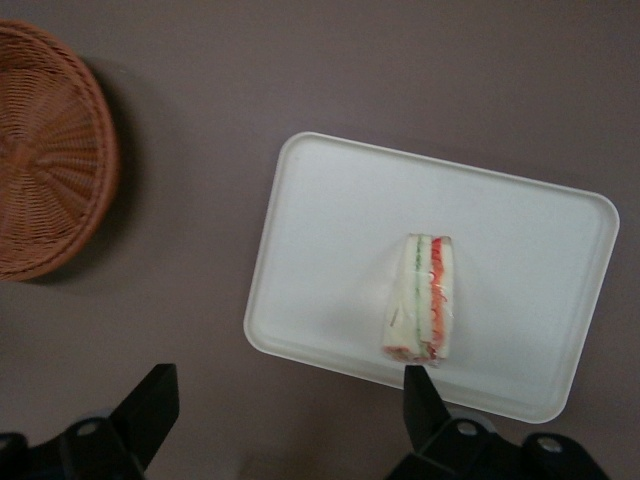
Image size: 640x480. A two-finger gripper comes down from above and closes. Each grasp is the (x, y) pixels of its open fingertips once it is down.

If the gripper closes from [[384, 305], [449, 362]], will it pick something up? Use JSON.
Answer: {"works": true}

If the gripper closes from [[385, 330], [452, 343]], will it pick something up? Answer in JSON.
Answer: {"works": true}

